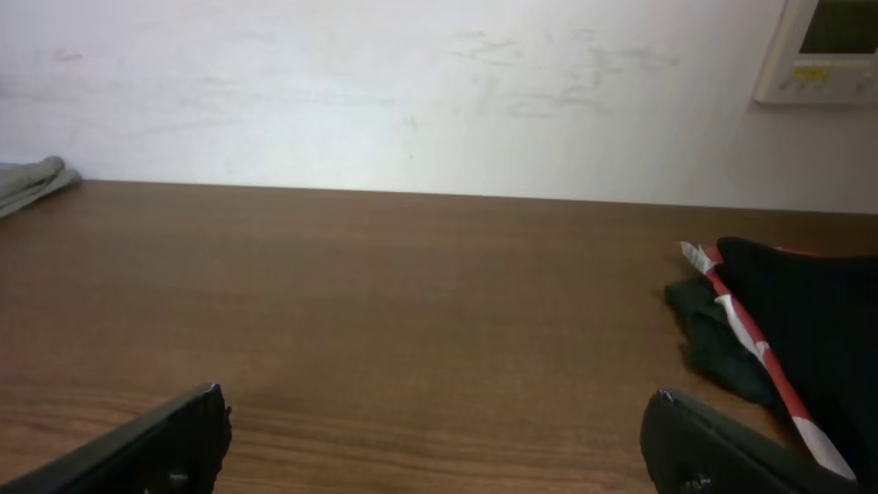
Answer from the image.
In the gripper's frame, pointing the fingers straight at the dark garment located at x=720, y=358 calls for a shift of 218 mm to the right and 148 mm down.
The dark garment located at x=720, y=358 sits 332 mm from the gripper's fingertips.
